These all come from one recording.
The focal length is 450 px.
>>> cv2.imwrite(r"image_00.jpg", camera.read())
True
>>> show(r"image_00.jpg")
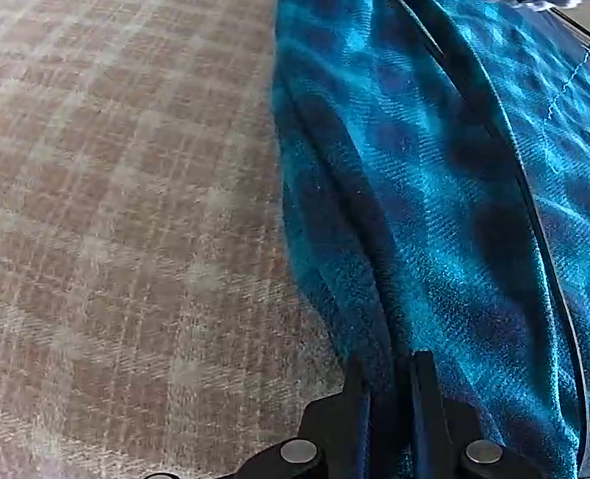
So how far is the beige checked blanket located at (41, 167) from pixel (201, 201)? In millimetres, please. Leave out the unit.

83

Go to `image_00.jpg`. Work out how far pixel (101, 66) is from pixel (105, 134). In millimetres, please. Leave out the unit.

60

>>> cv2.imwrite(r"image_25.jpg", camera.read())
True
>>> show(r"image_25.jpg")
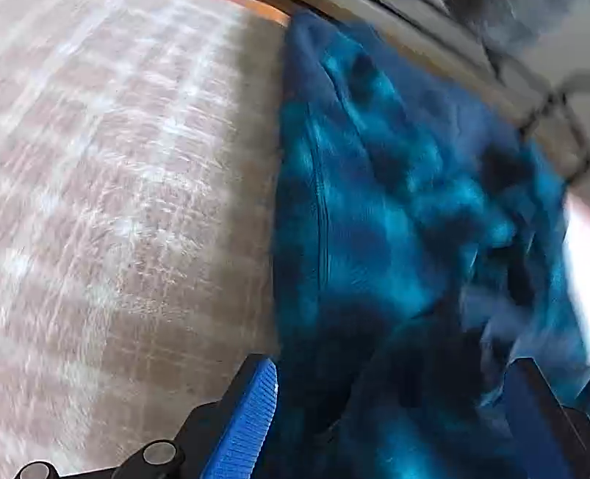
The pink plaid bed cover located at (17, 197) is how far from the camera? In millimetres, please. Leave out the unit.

207

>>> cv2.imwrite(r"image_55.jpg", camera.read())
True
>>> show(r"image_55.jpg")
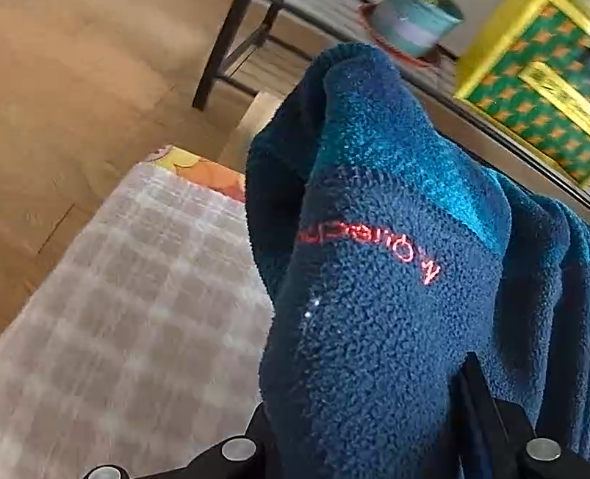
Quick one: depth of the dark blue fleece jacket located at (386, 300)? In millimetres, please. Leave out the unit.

88

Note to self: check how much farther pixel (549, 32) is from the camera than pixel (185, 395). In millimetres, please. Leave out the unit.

377

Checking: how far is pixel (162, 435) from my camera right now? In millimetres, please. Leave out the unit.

200

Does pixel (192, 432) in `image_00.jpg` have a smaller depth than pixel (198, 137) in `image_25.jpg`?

yes

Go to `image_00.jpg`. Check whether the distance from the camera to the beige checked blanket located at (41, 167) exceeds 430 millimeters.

no

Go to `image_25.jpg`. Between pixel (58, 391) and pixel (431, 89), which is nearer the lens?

pixel (58, 391)

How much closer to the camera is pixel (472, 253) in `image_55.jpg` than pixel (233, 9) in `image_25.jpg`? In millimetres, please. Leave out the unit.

266

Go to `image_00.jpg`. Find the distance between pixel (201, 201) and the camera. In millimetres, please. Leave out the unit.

203

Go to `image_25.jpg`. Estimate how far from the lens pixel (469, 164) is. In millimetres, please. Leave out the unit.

357

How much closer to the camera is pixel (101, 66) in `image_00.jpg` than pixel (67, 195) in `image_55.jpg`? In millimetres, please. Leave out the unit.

366

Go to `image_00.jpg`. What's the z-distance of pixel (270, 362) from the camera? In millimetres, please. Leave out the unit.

169

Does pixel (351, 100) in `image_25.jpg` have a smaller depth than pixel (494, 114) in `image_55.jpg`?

yes

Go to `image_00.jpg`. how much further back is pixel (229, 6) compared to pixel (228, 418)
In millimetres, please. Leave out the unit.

155

